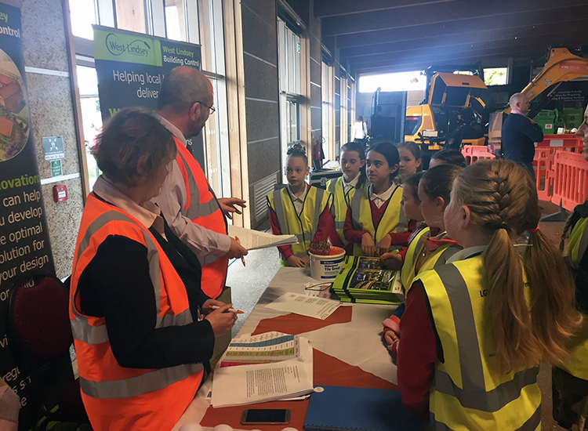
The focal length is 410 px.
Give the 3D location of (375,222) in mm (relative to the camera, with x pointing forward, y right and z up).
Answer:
(2543, 502, -41)

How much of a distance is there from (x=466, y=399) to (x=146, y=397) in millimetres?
784

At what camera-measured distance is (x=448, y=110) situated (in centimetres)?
1027

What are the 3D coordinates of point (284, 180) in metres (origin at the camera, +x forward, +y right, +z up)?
(7.18, -0.16, 0.61)

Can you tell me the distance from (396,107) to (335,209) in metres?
12.8

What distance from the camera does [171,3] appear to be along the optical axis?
391cm

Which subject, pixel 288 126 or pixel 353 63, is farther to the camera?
pixel 353 63

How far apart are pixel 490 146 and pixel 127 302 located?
9886 millimetres

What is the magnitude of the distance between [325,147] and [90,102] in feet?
32.2

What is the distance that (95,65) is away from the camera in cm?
240

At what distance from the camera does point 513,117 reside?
543 centimetres

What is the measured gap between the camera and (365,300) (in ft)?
5.70

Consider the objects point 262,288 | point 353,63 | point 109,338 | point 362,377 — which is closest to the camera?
point 109,338

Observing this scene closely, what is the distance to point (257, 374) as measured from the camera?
122 centimetres

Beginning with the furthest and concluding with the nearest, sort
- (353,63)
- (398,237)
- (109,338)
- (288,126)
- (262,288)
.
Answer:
(353,63)
(288,126)
(262,288)
(398,237)
(109,338)

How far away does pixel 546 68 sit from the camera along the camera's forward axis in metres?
7.40

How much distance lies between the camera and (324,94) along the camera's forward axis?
11.6 m

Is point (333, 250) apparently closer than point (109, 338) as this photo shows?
No

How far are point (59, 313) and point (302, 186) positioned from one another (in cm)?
155

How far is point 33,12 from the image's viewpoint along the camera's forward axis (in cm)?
189

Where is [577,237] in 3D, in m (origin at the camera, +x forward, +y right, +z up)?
(1.47, 1.02, -0.08)

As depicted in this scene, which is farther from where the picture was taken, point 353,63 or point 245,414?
point 353,63

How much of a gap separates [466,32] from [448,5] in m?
2.51
